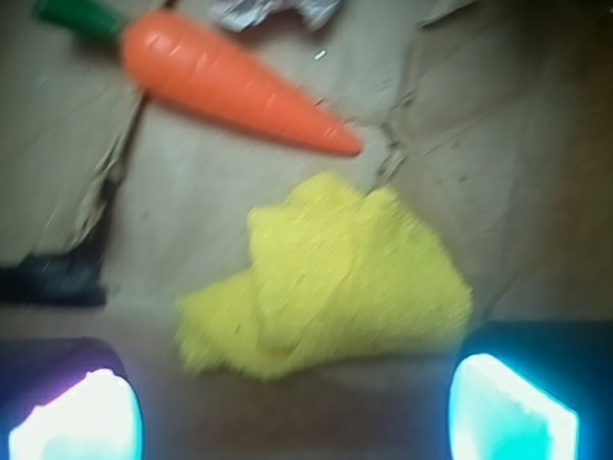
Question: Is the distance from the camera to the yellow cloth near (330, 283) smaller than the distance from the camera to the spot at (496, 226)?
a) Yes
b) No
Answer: a

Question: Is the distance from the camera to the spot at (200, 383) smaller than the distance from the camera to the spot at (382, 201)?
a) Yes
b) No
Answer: b

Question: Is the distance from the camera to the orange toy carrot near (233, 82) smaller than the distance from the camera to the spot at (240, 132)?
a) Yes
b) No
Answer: a

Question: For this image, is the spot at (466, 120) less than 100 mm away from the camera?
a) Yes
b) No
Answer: b

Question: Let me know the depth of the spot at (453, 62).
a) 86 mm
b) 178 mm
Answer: b

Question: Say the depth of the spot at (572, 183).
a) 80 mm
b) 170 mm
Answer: b

